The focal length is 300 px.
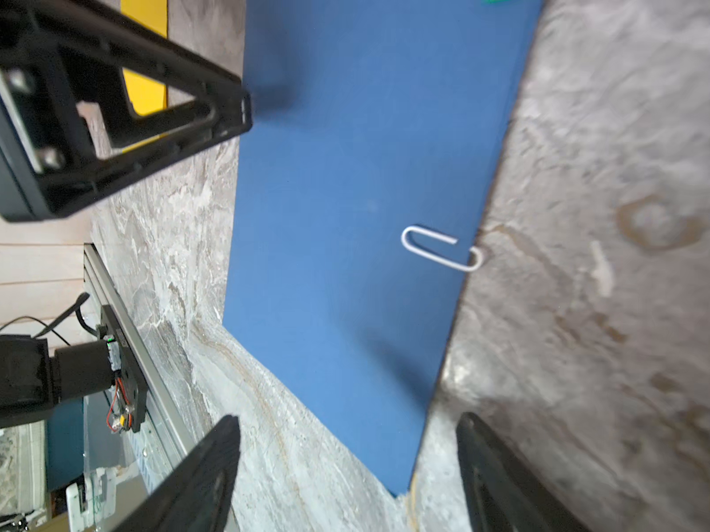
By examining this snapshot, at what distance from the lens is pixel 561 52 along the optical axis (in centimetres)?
7.8

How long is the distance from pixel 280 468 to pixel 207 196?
176 mm

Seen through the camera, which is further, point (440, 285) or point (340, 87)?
point (340, 87)

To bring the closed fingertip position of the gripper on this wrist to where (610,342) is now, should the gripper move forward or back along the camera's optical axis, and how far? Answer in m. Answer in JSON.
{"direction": "back", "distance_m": 0.020}

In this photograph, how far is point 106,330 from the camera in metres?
0.419

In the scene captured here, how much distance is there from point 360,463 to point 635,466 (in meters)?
0.096

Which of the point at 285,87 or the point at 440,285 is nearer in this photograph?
the point at 440,285

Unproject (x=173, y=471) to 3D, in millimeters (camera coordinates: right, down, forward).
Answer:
(-43, 46, 71)

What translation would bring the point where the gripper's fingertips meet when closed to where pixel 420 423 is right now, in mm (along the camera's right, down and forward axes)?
(25, 5, 16)

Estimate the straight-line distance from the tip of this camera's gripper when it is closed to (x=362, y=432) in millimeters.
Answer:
40

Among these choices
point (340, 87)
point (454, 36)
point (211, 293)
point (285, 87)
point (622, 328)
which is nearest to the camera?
point (622, 328)

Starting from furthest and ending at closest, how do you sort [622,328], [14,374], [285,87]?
[14,374], [285,87], [622,328]

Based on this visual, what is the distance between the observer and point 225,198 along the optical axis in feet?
0.653

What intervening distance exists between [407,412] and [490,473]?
0.043 metres

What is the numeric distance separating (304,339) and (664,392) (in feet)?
0.423

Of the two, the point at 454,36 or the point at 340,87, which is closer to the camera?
the point at 454,36

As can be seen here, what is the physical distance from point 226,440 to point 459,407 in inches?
2.93

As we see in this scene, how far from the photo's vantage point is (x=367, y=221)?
12.3 centimetres

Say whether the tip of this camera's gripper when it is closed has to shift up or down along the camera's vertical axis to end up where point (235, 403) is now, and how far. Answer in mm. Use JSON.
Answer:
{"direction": "down", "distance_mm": 39}

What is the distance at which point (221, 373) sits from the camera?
21.7 centimetres

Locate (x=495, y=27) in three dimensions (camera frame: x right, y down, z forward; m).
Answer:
(0.042, -0.066, 0.088)

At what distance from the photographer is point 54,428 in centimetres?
63.9

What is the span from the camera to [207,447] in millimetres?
78

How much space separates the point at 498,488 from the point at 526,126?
0.291 feet

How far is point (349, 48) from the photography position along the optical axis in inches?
4.87

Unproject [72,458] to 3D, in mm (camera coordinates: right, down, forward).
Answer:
(-649, 414, 677)

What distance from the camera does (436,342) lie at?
0.106m
